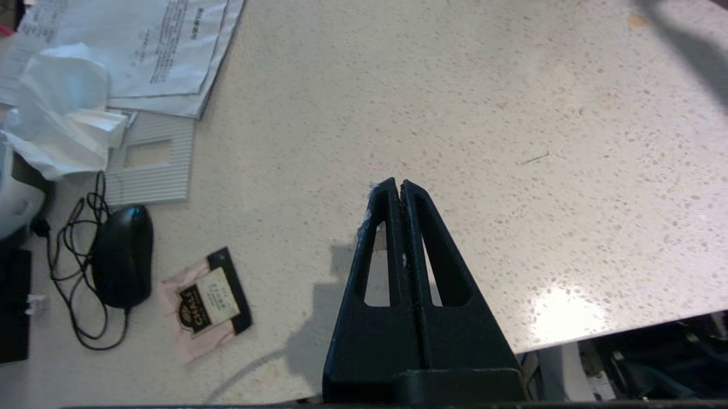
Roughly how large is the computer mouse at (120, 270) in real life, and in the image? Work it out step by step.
Actual span ≈ 11.3 cm
Edges: (119, 307), (123, 208)
Span in the image = √((123 - 119)² + (307 - 208)²) = 99 px
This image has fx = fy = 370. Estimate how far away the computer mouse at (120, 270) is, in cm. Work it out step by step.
Depth = focal length · actual span / span in the image = 370 · 11.3 / 99 = 42.2 cm
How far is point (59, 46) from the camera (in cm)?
55.4
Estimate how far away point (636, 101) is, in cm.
31.0
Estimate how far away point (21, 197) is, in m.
0.447
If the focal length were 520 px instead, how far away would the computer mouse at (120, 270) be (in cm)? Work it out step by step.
Depth = focal length · actual span / span in the image = 520 · 11.3 / 99 = 59.4 cm
